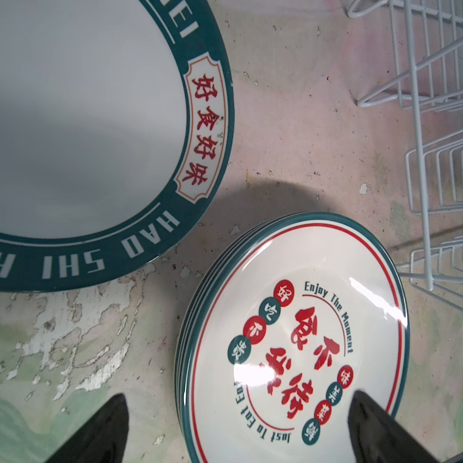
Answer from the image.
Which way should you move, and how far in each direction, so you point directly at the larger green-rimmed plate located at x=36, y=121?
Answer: left: 96 millimeters and up: 85 millimeters
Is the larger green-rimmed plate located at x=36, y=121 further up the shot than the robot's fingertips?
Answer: yes
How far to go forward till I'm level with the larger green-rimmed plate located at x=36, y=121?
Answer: 80 millimeters
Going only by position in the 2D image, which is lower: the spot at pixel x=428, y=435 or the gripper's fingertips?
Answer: the spot at pixel x=428, y=435
